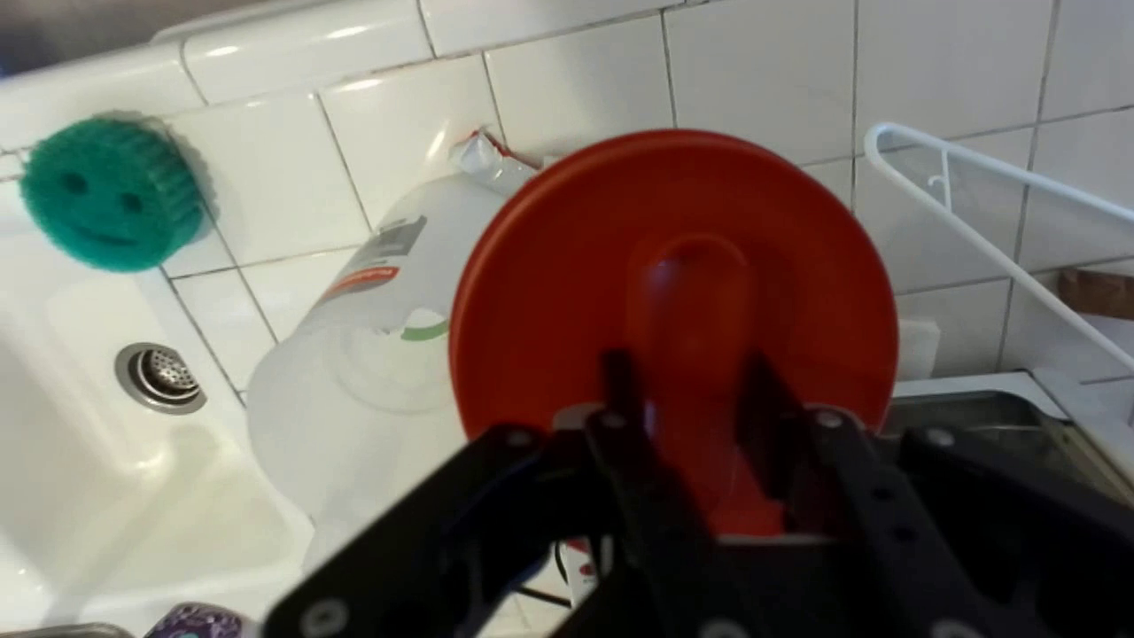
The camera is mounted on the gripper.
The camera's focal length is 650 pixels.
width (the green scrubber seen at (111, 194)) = 10.2 centimetres
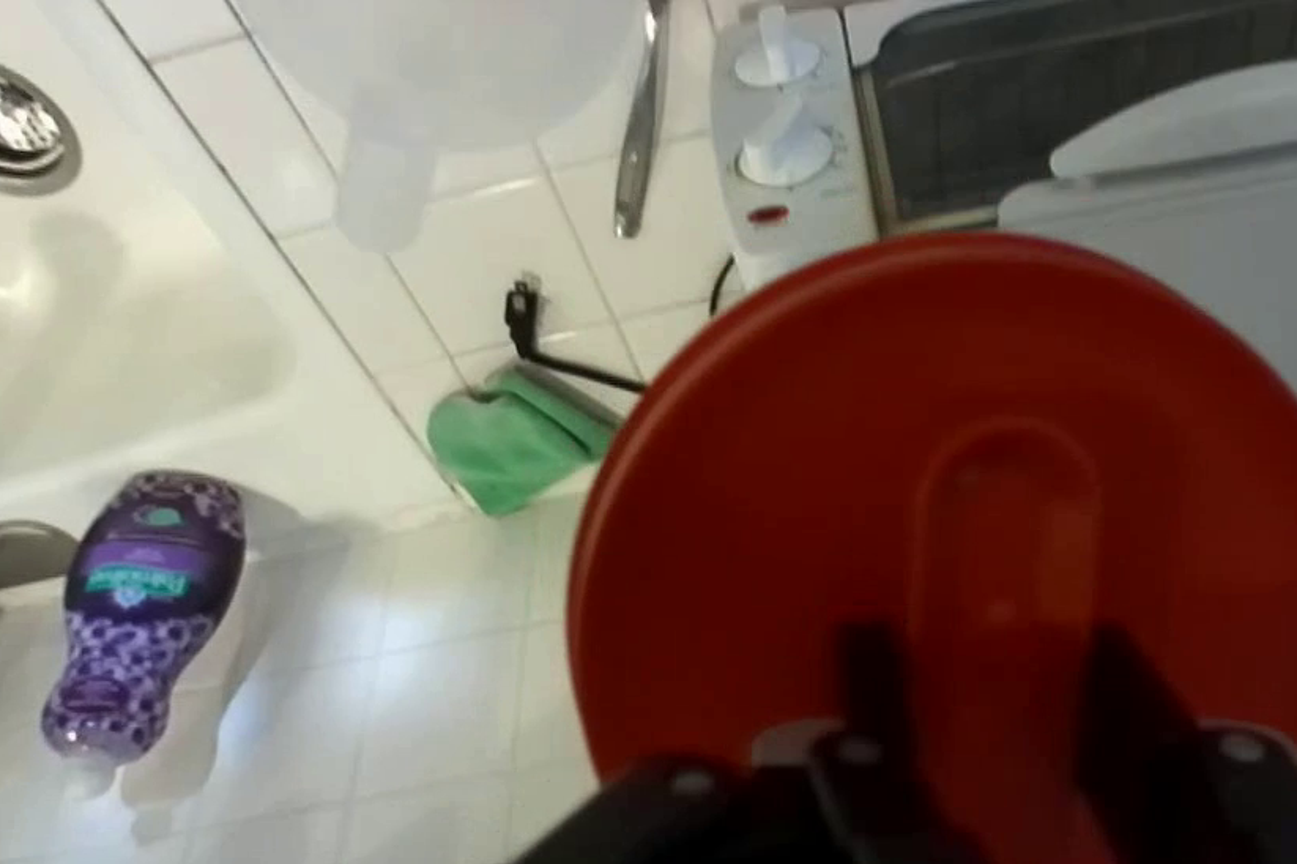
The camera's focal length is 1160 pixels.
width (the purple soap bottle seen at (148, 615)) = 9.8 centimetres
